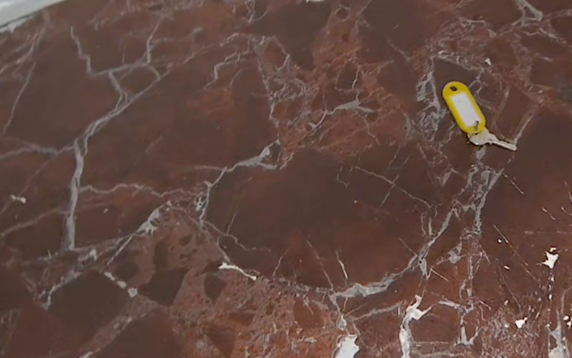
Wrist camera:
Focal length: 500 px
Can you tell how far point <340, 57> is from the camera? 0.421 m
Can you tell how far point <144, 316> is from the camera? 0.351 m
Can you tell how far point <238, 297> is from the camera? 0.348 m
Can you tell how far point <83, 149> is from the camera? 0.411 m
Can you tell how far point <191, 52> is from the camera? 0.439 m
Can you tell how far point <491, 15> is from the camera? 0.422 m
